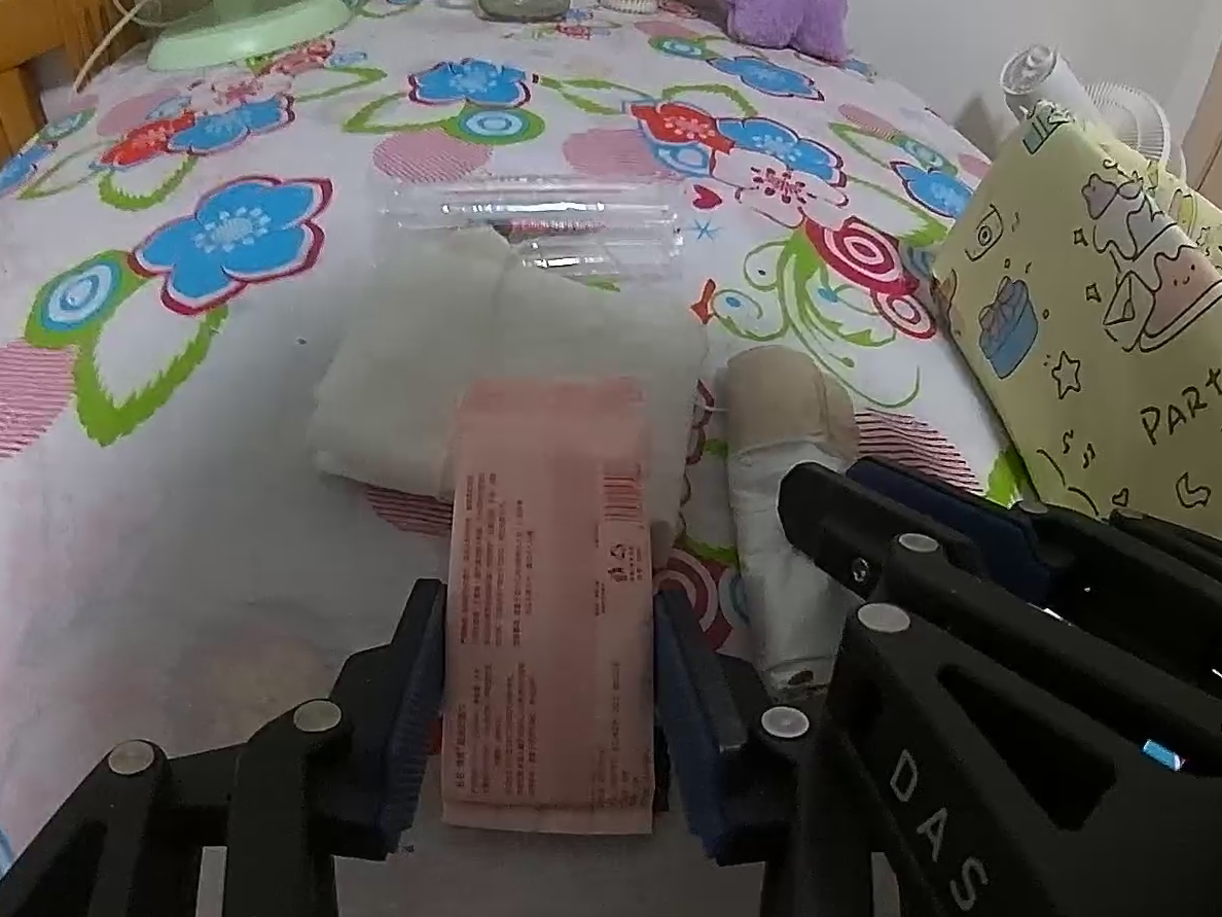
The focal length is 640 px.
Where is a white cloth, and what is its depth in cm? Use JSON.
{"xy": [455, 313], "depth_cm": 15.2}
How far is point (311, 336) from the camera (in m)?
0.18
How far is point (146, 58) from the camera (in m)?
0.39
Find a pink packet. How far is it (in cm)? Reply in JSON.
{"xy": [546, 735], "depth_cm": 10.3}
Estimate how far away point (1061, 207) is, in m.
0.14
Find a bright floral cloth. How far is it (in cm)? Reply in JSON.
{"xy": [66, 531], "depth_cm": 13.2}
